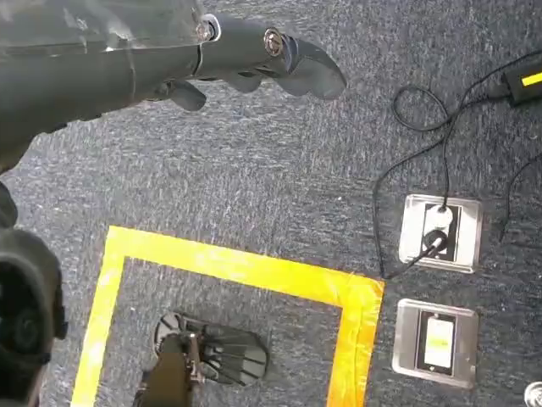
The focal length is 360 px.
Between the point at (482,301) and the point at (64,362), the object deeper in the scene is the point at (64,362).
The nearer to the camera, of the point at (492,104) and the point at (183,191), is the point at (492,104).
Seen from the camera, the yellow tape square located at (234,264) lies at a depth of 68.9 cm.
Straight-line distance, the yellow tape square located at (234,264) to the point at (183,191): 19.0 cm.
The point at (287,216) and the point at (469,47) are 42.6 cm apart.
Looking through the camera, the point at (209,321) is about 68.7 cm away.
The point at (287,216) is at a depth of 67.4 cm.
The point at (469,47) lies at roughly 62.7 cm from the camera.
